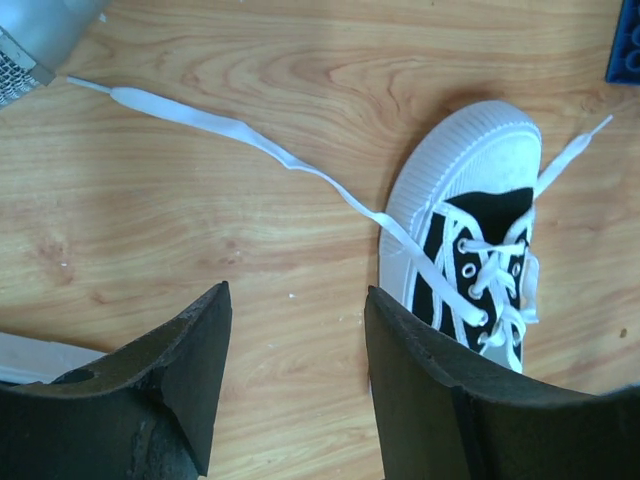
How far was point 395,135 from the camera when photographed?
270 millimetres

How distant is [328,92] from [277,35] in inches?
1.61

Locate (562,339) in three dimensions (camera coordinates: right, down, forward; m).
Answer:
(0.253, 0.104, 0.459)

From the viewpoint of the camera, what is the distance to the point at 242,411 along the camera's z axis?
31.1cm

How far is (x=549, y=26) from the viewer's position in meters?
0.284

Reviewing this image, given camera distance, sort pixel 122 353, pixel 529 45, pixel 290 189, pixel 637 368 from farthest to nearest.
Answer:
pixel 637 368 > pixel 529 45 > pixel 290 189 > pixel 122 353

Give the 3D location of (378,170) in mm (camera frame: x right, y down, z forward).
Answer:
(36, -44, 275)

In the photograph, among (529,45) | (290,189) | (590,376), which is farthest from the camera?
(590,376)

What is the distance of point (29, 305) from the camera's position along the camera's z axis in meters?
0.217

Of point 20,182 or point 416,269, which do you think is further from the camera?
point 416,269

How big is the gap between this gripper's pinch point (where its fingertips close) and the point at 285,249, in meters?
0.122

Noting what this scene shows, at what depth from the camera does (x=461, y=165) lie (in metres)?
0.250

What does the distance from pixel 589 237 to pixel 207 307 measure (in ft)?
1.310

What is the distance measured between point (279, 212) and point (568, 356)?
39.8 centimetres

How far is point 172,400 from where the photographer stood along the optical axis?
0.076 meters

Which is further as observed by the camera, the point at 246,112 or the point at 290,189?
the point at 290,189

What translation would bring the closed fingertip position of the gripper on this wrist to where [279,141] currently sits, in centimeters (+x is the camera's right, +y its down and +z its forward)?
(-1.5, -7.3, 9.0)

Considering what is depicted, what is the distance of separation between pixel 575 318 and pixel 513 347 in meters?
0.229

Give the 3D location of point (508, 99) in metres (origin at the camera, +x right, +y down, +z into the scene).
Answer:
(0.126, -0.094, 0.295)

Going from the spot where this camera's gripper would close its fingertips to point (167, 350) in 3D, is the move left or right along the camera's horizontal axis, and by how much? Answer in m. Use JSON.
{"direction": "left", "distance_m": 0.023}

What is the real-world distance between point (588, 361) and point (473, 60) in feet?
1.326

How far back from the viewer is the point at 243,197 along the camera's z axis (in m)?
0.244

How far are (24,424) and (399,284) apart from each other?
0.257 m

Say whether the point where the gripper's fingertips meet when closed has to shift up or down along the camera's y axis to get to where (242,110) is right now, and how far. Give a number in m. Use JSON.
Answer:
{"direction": "up", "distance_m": 0.086}

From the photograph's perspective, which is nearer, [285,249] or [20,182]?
[20,182]

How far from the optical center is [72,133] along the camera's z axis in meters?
0.194

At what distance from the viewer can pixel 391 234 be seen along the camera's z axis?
0.909ft
